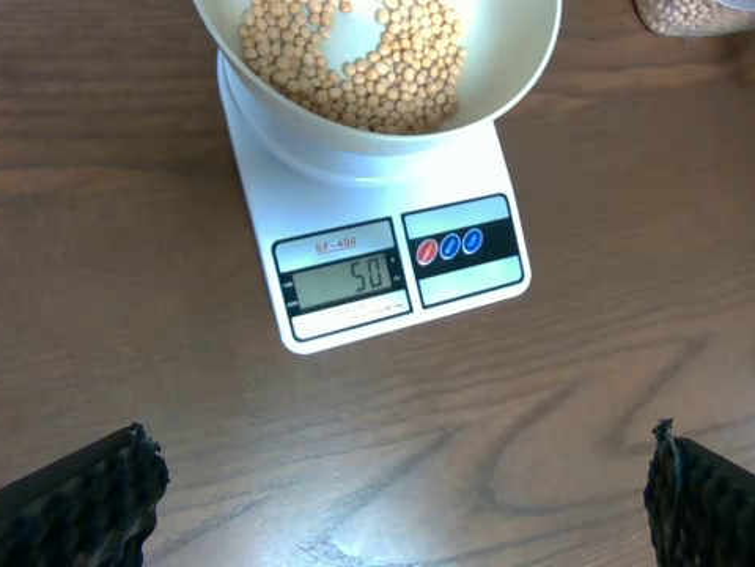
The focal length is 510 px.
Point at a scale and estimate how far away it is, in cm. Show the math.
Position in the image: (390, 237)
Edge pixels: (249, 207), (499, 145)
Span in pixels = √((499 - 249)² + (207 - 145)²) = 258 px
True span ≈ 15.0 cm
Distance from the camera = focal length × true span / span in pixels = 510 × 15.0 / 258 = 29.7 cm
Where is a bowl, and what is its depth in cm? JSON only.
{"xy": [508, 25], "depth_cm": 25.8}
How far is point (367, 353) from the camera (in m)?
0.294
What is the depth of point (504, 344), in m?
0.316
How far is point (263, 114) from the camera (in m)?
0.240
